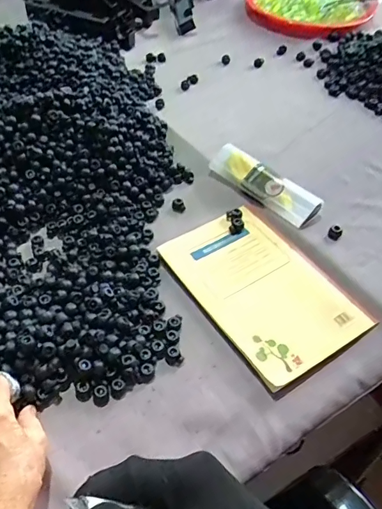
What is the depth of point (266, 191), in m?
0.555
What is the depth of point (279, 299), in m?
0.485
